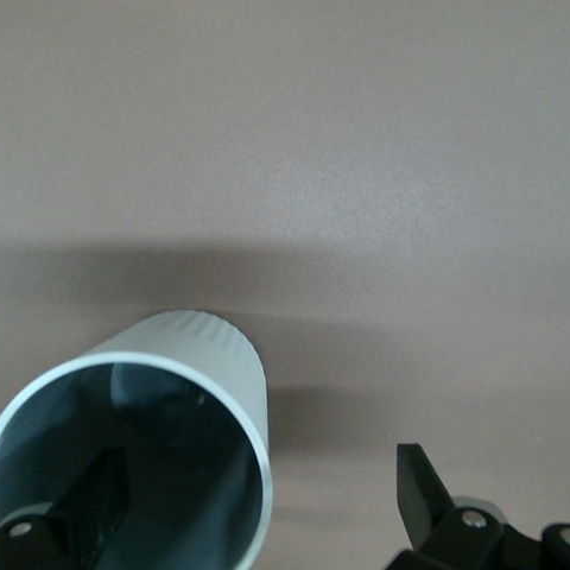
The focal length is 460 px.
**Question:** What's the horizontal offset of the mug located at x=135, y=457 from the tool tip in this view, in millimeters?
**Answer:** Left: 60 mm

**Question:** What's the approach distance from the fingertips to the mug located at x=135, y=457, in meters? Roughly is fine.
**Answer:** 0.04 m

